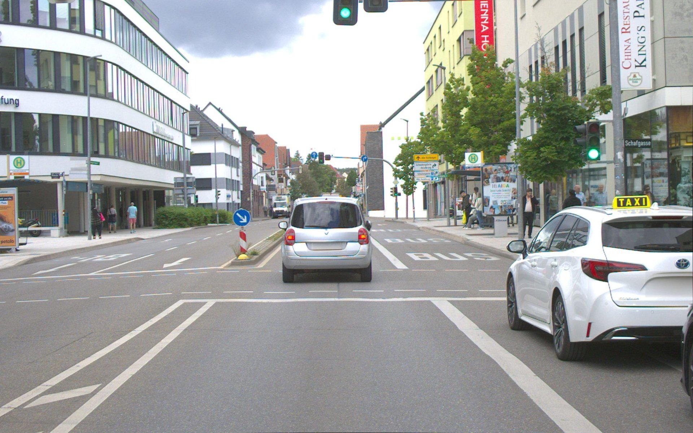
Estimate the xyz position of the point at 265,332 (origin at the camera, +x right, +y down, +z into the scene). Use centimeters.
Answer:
(-90, 138, 1423)

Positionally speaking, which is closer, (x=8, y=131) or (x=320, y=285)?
(x=320, y=285)

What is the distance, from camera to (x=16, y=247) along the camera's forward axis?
4111cm

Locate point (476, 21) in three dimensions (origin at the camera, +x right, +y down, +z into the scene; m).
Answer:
(8.38, -11.98, 78.33)

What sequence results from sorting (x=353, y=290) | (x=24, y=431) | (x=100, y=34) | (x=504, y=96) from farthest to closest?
1. (x=100, y=34)
2. (x=504, y=96)
3. (x=353, y=290)
4. (x=24, y=431)

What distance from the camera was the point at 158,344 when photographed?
42.8 ft

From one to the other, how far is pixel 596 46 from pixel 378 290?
22.8 metres

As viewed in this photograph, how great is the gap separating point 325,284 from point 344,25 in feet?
18.8

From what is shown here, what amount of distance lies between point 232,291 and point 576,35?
2697cm

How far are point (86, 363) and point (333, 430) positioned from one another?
4063mm

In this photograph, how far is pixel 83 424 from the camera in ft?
27.3

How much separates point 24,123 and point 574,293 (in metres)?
68.5

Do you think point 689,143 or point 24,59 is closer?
point 689,143

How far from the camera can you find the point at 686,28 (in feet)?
102

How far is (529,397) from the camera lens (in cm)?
948

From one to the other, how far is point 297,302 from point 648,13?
17209 millimetres

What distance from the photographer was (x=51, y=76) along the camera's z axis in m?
71.5

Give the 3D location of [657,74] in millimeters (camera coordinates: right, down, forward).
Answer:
(8081, -3526, 31948)

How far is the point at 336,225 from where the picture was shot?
21841 millimetres

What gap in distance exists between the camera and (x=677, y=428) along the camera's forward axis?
327 inches

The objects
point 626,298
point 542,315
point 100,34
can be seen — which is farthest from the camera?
point 100,34

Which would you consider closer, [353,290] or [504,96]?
[353,290]

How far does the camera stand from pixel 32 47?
70.5 meters
